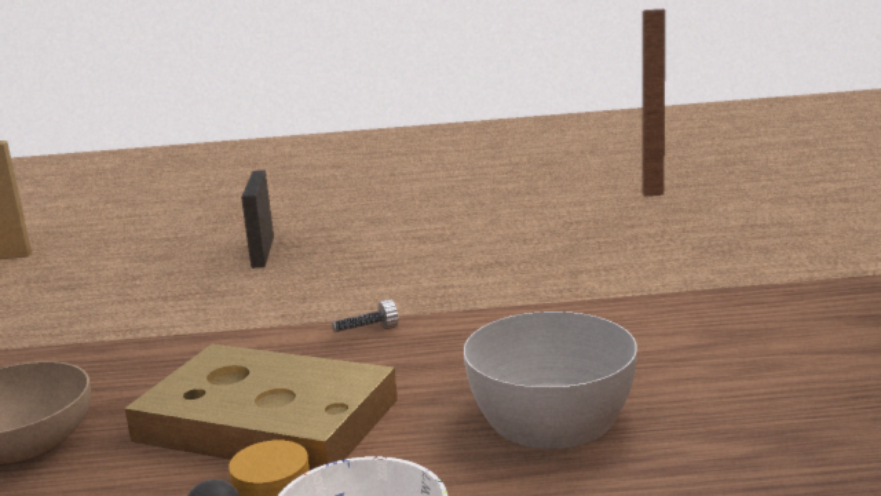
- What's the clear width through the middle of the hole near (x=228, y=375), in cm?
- 3.7 centimeters
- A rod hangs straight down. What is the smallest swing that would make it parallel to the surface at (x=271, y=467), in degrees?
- 90 degrees
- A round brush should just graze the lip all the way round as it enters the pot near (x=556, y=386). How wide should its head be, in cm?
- 13.7 centimeters
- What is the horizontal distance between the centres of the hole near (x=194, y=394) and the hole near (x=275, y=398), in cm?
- 7.2 centimeters
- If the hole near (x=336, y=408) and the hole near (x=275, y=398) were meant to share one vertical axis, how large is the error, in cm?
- 5.8 centimeters
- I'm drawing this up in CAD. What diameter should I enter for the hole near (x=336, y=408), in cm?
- 1.9 centimeters
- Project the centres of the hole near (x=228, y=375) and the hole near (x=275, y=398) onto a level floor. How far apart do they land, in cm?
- 6.8 centimeters
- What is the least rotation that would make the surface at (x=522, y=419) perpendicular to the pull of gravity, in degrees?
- 74 degrees
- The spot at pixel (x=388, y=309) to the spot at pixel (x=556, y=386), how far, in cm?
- 20.9 centimeters
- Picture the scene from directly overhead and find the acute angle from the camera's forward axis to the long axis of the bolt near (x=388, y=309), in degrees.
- 68 degrees
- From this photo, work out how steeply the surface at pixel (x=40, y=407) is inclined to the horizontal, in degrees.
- 37 degrees
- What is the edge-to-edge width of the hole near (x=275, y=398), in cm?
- 3.4 centimeters
